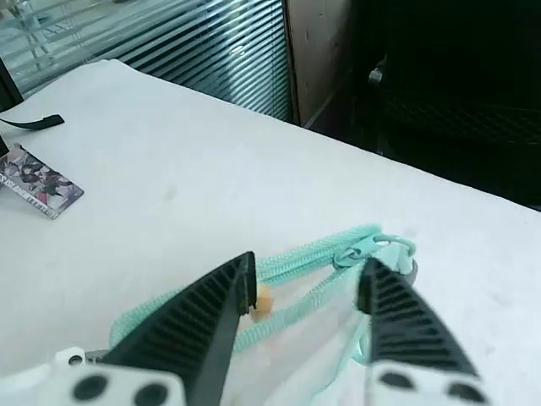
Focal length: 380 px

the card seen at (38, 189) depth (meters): 0.459
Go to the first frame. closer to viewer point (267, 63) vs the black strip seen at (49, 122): black strip seen at (49, 122)
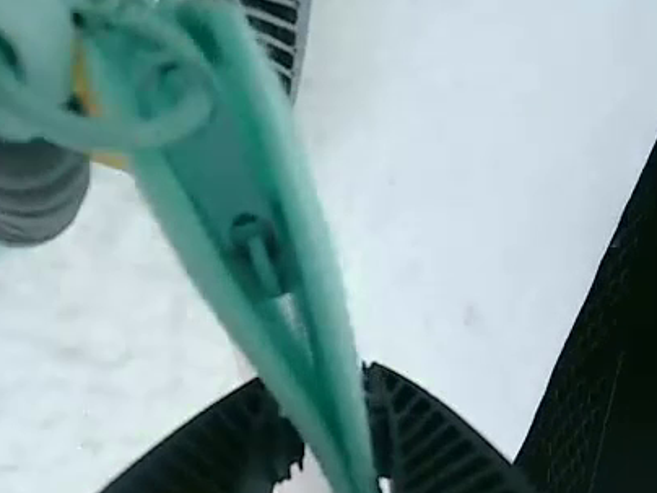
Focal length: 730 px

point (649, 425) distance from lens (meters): 0.725
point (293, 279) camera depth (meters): 0.117
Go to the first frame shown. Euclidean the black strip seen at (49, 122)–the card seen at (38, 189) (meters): 0.175
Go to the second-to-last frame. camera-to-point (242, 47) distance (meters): 1.133
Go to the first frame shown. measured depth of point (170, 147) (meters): 0.558
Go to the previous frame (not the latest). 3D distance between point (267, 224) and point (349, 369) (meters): 0.187
